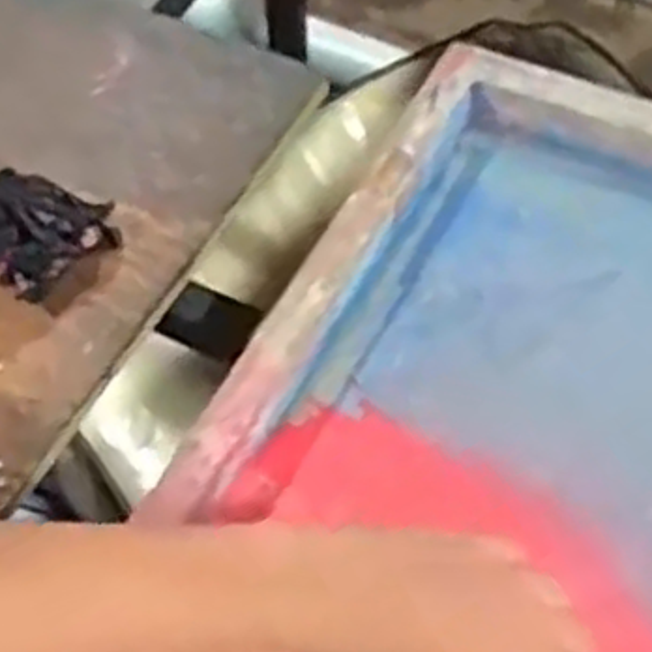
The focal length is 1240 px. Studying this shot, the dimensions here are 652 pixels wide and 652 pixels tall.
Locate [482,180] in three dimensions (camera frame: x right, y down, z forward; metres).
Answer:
(0.105, -0.097, 0.844)

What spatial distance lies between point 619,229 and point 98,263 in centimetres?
33.8

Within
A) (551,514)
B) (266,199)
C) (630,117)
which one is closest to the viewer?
(551,514)

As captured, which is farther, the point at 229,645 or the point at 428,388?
the point at 428,388

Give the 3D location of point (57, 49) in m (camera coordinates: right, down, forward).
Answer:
(-0.201, -0.206, 0.927)

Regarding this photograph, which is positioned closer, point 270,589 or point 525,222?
point 270,589

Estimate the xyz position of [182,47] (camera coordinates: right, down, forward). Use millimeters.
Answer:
(-107, -205, 925)

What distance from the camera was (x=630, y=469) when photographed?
2.372 ft

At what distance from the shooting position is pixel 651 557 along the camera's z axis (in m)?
0.681

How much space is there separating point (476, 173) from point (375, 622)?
437mm

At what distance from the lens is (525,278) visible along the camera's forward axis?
807 mm

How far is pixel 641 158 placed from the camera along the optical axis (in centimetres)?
83.1

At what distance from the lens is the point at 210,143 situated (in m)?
0.866

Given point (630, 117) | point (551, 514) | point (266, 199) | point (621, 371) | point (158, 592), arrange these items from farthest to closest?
1. point (266, 199)
2. point (630, 117)
3. point (621, 371)
4. point (551, 514)
5. point (158, 592)

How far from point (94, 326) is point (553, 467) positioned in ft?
0.973

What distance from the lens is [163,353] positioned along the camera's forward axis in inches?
54.99

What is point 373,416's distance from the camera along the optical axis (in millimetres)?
738

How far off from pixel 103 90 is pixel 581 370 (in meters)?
0.392

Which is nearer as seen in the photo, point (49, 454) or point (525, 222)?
point (49, 454)

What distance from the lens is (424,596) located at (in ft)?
1.629

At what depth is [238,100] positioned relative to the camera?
0.877 m

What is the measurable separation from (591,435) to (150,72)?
1.340 feet

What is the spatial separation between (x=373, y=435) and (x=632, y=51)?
5.266 feet
